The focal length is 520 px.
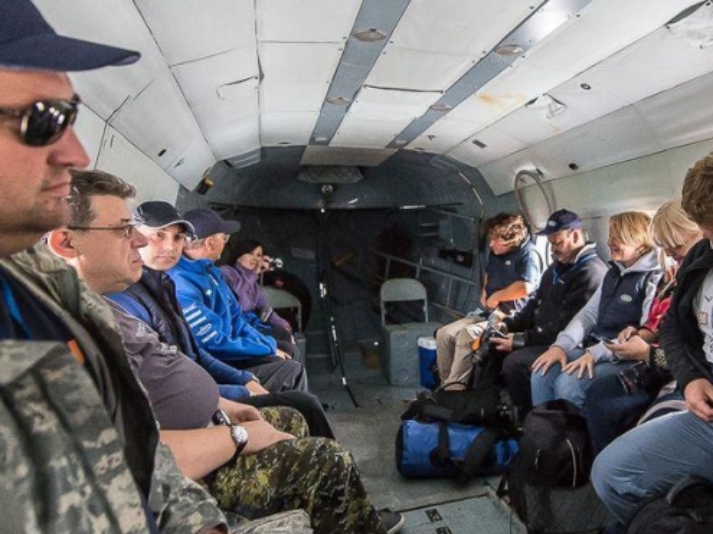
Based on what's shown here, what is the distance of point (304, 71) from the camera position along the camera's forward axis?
339 centimetres

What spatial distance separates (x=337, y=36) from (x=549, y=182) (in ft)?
11.4

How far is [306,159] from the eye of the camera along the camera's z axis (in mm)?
6578

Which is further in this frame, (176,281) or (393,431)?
(393,431)

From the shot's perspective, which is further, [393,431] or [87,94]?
[393,431]

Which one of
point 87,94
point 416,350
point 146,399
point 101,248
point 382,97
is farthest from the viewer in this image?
point 416,350

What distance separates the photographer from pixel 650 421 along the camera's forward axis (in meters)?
2.31

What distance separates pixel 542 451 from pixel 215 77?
2808mm

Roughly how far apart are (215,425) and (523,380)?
2.59 metres

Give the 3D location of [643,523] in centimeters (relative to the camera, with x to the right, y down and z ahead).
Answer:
(101, 91, 178)

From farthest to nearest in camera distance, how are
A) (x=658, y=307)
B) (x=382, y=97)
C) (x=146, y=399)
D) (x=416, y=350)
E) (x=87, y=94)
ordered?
(x=416, y=350) → (x=382, y=97) → (x=658, y=307) → (x=87, y=94) → (x=146, y=399)

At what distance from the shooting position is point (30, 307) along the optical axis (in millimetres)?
1018

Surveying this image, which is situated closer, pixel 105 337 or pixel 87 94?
pixel 105 337

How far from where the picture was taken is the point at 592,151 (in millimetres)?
4559

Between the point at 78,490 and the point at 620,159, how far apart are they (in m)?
4.66

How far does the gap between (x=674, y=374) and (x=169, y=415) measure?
218cm

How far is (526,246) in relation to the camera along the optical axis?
5.35m

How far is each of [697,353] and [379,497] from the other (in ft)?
6.22

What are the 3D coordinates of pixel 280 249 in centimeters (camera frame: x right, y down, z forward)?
(-115, -24, 790)

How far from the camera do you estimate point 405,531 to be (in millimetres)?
2686

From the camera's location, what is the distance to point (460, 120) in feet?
15.4

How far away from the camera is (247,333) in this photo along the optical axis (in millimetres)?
3733

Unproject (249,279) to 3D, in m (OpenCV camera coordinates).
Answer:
(-0.97, 0.13, 4.75)
